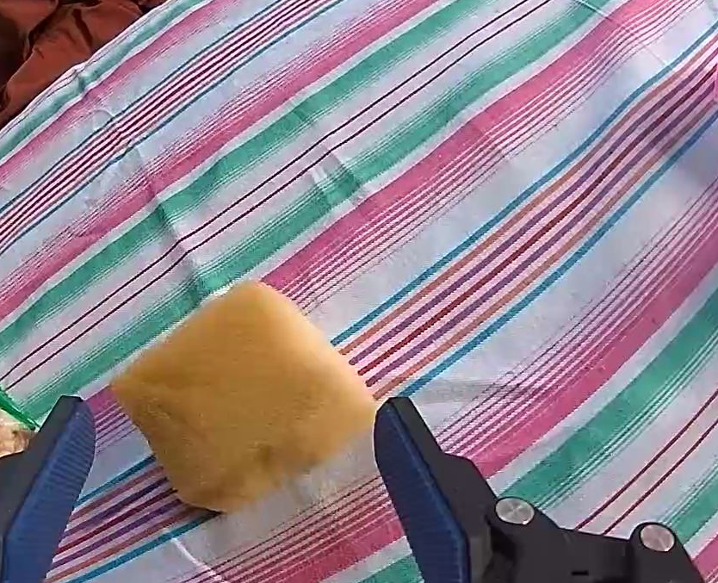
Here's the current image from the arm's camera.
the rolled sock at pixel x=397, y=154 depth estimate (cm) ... No rolled sock in this image.
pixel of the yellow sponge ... x=245, y=393
